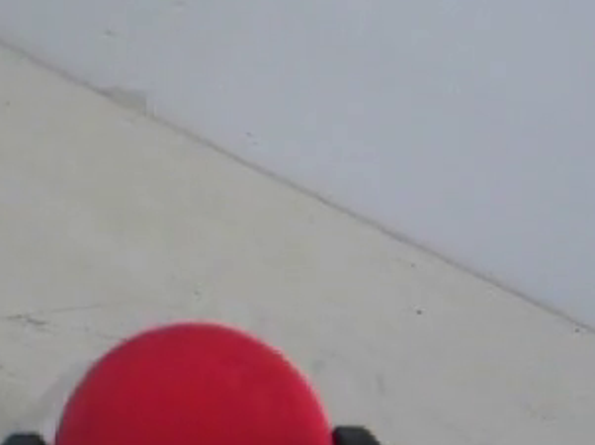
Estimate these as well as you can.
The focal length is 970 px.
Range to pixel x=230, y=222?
41.2 cm.
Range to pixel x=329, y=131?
41.1 cm.
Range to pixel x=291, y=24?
37.6 cm.
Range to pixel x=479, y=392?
40.1 cm.
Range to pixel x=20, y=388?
33.7 cm.
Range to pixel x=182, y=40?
39.9 cm.
